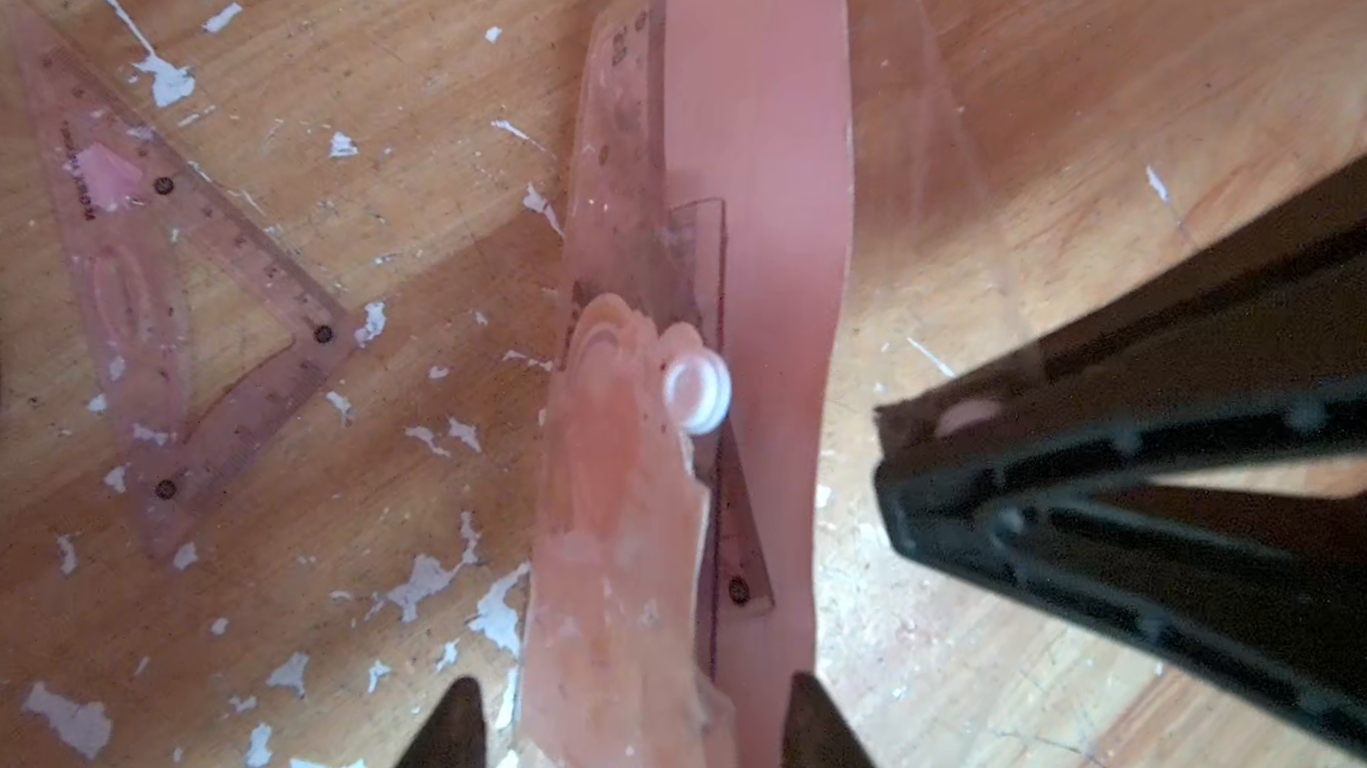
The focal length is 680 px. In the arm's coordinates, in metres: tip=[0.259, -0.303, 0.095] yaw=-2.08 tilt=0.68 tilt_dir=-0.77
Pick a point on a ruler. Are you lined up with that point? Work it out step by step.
Ruler: at (132, 200)
Where the gripper would land if it went straight down: (567, 600)
Gap right in the image ≈ -0.107 m
Gap up in the image ≈ 0.090 m
Image right, in the arm's axes = (cos(yaw), sin(yaw)) = (cos(-2.08), sin(-2.08)) = (-0.487, -0.873)
Image up, in the arm's axes = (-sin(yaw), cos(yaw)) = (0.873, -0.487)
Move = gap right * image right + gap up * image up = -0.107 * (-0.487, -0.873) + 0.090 * (0.873, -0.487) = (0.131, 0.050) m
Goal = tip + move = (0.259, -0.303) + (0.131, 0.050) = (0.390, -0.253) m
Distance to move = sqrt(0.131^2 + 0.050^2) = 0.140 m
Lined up (within 0.02 m)? 0.140 >= 0.02, so no
